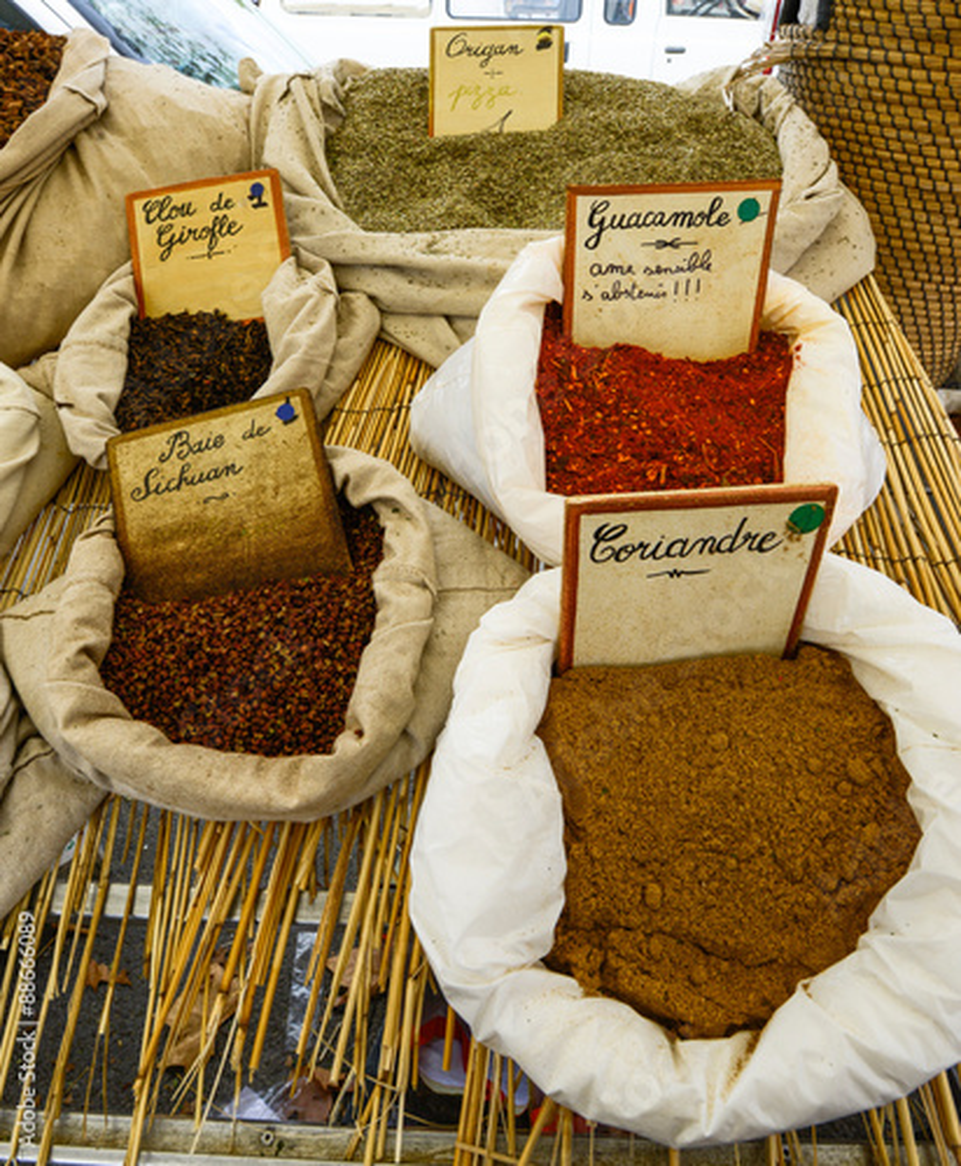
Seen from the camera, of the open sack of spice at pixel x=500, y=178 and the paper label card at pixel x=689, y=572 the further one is the open sack of spice.
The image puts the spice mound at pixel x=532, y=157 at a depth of 32.8 inches.
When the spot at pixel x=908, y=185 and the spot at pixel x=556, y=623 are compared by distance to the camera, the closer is the spot at pixel x=556, y=623.
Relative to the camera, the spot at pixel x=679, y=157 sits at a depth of 31.9 inches.
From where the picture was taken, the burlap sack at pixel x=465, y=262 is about 28.8 inches away.
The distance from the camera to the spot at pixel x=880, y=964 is 17.9 inches.
